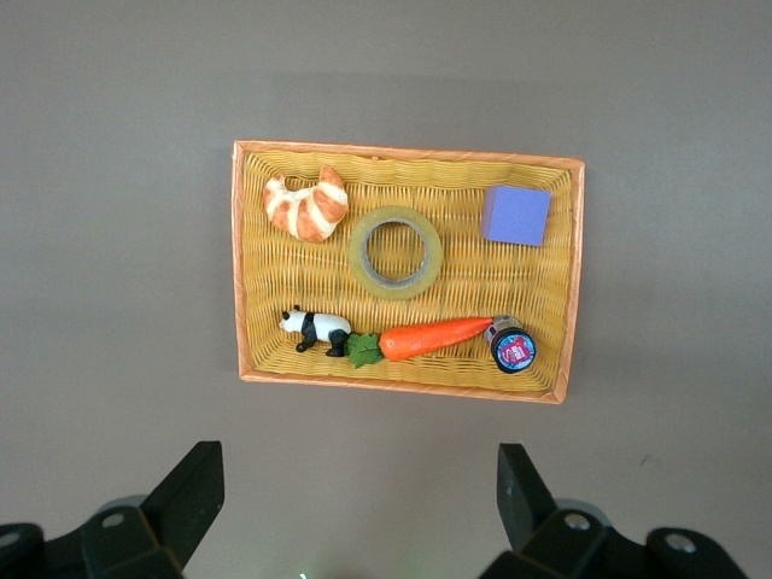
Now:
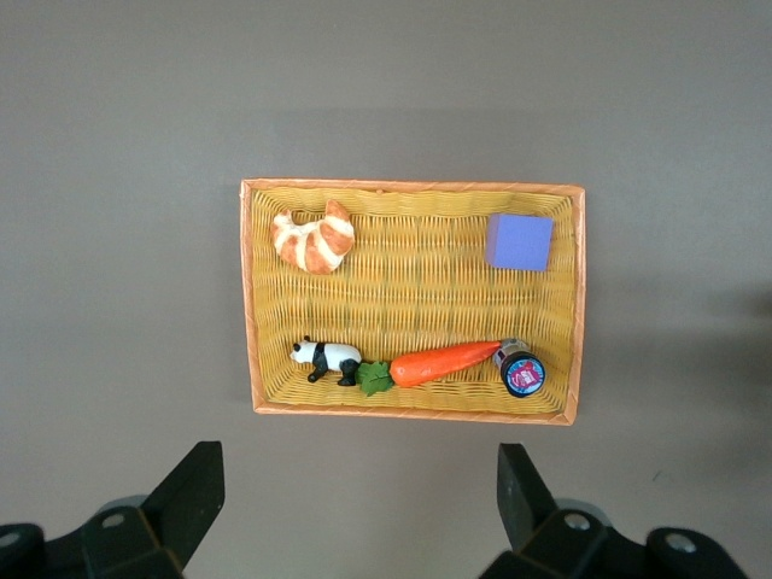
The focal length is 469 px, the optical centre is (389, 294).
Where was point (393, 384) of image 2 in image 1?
[383, 356]
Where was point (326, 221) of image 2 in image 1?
[319, 187]
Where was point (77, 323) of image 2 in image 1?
[64, 285]
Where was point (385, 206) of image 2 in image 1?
[380, 175]
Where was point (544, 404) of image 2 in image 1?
[534, 382]
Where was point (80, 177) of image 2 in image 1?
[69, 134]
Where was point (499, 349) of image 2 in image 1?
[491, 325]
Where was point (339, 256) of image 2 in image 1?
[332, 224]
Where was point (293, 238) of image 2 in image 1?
[286, 203]
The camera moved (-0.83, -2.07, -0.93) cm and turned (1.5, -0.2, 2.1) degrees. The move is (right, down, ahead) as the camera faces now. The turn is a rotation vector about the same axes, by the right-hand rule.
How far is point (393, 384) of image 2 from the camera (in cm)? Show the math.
Match in image 1: (383, 356)
Lens distortion: small
Without the rotation = (383, 356) rotated by (-1.5, 0.2, -2.1) degrees = (387, 369)
Disparity in y = 369 - 384 = -15 px
Pixels from centre = 369 - 294 = 75 px
Depth = (focal length * move down - pixels from centre * move ahead) / disparity = (469 * (-2.07) - 75 * (-0.93)) / (-15) = (-970.83 - (-69.75)) / (-15) = -901.08 / (-15) = 60.1 cm
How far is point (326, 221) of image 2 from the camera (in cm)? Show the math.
Match in image 1: (319, 187)
Lens distortion: small
Without the rotation = (319, 187) rotated by (-1.5, 0.2, -2.1) degrees = (317, 202)
Disparity in y = 202 - 221 = -19 px
Pixels from centre = 202 - 294 = -92 px
Depth = (focal length * move down - pixels from centre * move ahead) / disparity = (469 * (-2.07) - (-92) * (-0.93)) / (-19) = (-970.83 - 85.56) / (-19) = -1056.39 / (-19) = 55.6 cm
